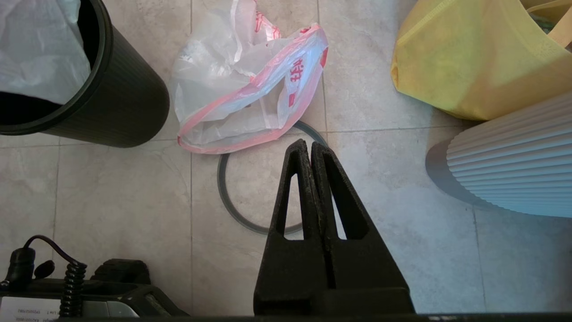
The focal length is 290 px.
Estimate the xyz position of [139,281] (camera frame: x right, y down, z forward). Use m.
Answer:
(-0.289, 0.233, 0.554)

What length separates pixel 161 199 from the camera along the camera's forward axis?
2.045ft

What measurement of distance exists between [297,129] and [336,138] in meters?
0.09

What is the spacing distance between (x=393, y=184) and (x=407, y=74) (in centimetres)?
22.9

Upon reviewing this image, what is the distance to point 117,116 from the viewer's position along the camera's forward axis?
477 mm

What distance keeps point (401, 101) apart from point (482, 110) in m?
0.17

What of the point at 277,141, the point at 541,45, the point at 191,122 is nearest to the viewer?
the point at 541,45

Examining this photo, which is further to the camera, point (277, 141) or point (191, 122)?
point (277, 141)

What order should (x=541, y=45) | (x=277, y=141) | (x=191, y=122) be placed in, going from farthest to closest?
(x=277, y=141), (x=191, y=122), (x=541, y=45)

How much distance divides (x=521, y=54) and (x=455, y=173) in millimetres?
225

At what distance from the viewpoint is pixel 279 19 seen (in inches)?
25.76

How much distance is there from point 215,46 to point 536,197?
0.59 m

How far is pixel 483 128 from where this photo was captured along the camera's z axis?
446mm

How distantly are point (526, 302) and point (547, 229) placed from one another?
0.516 ft

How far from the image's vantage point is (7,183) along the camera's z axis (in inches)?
24.93

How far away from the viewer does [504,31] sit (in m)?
0.36

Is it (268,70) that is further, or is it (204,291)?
(204,291)

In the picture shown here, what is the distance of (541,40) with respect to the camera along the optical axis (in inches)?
12.26

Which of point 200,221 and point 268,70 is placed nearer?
point 268,70

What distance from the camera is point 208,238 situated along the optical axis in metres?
0.61

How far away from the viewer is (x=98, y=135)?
489mm

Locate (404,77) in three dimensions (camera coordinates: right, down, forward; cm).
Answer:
(24.3, -17.3, 59.4)

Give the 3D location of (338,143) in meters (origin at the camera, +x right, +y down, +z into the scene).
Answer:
(0.112, -0.039, 0.627)
